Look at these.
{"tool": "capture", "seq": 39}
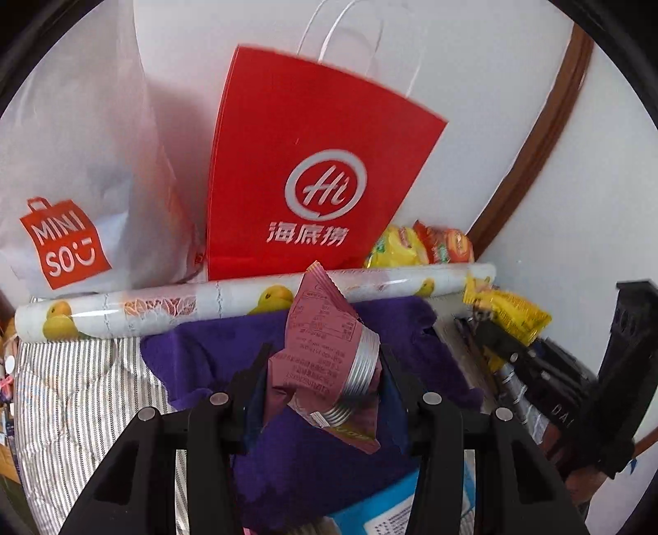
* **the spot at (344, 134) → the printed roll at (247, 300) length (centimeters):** 18.5
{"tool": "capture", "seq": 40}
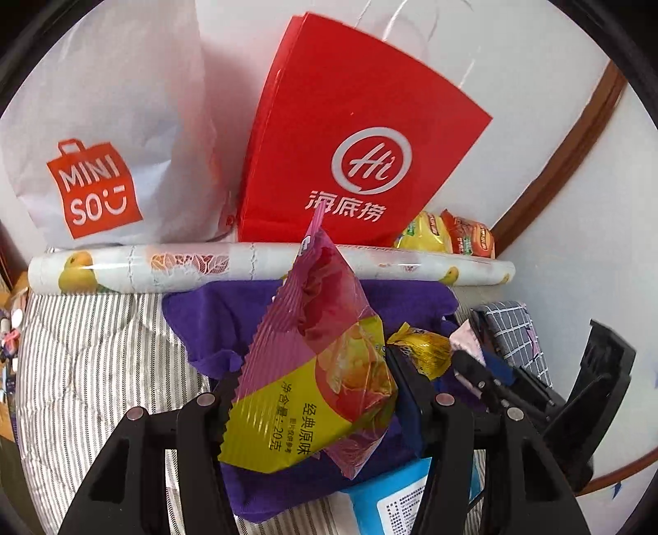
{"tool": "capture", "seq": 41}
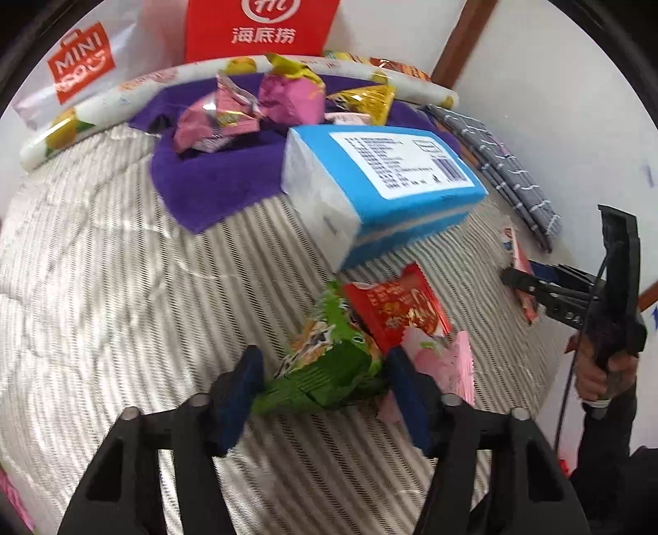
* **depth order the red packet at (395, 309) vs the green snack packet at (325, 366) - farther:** red packet
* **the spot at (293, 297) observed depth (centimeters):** 15.2
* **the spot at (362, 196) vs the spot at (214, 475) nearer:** spot at (214, 475)
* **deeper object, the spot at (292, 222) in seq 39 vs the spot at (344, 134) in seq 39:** spot at (292, 222) in seq 39
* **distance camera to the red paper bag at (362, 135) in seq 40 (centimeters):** 20.0
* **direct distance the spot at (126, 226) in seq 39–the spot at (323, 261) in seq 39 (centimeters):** 23.8
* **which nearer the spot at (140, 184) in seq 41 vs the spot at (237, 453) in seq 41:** spot at (237, 453) in seq 41
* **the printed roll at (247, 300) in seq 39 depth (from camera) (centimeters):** 24.7
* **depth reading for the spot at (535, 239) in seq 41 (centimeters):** 29.1
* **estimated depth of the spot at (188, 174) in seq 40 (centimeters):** 17.9
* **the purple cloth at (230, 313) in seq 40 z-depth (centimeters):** 23.6
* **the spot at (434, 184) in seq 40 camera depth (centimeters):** 27.2
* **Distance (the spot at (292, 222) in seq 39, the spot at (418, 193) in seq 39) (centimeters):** 33.2
